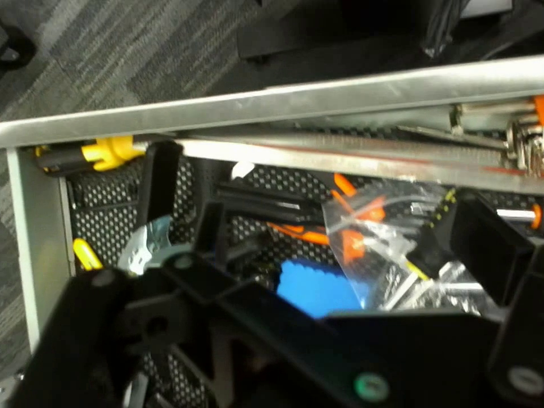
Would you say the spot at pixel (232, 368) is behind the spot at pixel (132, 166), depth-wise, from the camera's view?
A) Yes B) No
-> B
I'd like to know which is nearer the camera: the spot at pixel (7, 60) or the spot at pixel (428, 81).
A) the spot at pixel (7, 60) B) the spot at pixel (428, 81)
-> B
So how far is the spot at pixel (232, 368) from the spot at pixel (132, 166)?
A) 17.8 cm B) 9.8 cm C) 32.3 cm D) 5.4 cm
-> C
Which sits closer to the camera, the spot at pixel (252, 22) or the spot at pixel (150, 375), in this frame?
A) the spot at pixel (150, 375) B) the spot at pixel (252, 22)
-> A
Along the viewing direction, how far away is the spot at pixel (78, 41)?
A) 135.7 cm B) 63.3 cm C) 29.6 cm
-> A
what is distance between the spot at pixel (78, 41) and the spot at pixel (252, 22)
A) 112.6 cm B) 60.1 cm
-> B
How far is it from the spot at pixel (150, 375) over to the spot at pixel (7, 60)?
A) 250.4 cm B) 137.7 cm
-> B
